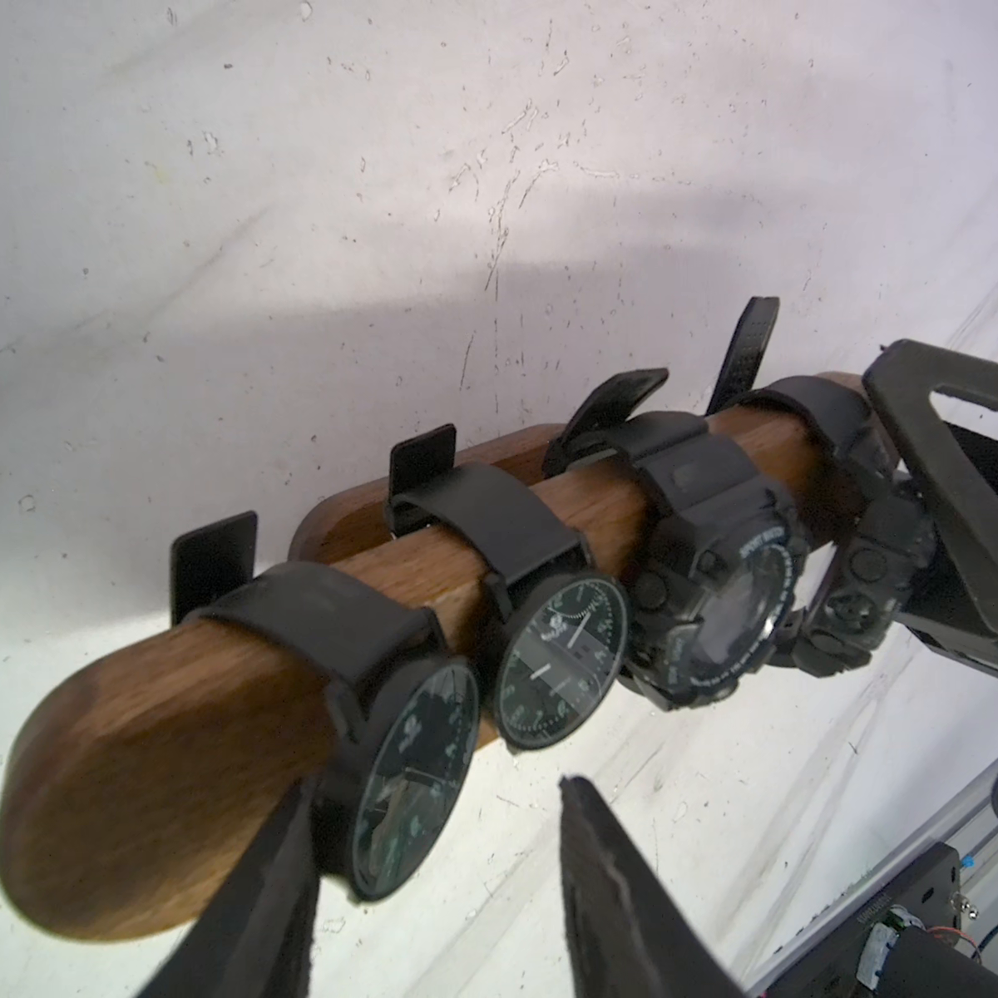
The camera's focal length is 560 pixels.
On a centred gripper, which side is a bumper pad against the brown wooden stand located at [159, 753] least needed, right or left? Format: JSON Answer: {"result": "right"}
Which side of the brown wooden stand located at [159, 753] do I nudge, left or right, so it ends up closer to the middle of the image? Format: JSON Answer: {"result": "left"}
